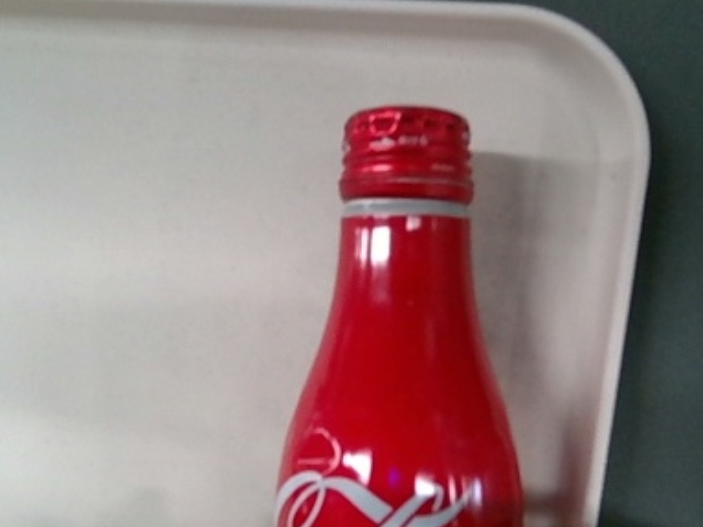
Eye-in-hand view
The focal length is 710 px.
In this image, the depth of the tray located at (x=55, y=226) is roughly 21.2 centimeters.
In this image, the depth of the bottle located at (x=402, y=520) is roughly 13.0 centimeters.
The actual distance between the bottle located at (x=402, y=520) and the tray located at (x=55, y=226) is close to 13.9 centimeters.
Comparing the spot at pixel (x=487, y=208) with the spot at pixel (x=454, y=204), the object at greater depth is the spot at pixel (x=487, y=208).
